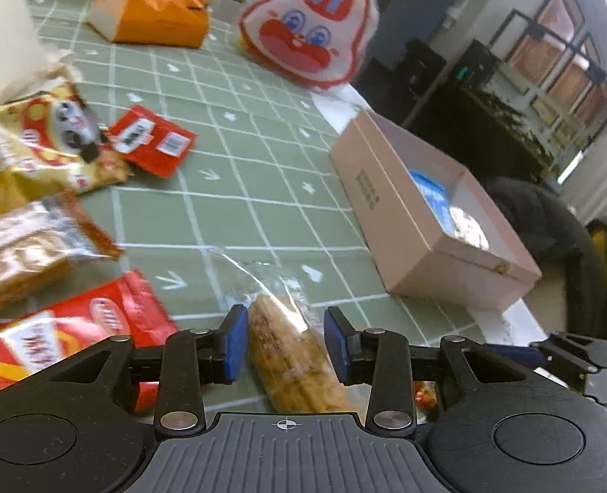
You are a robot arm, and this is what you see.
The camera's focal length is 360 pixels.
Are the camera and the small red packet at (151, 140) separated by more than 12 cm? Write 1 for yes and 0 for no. 1
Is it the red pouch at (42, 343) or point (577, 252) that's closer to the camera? the red pouch at (42, 343)
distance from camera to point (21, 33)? around 17.2 cm
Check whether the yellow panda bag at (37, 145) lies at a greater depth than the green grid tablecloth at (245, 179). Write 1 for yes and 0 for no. 0
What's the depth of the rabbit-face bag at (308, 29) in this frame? around 48.1 cm
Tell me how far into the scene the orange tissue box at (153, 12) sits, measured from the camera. around 33.4 cm
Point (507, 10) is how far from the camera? around 176.9 cm
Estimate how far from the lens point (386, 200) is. around 30.0 cm
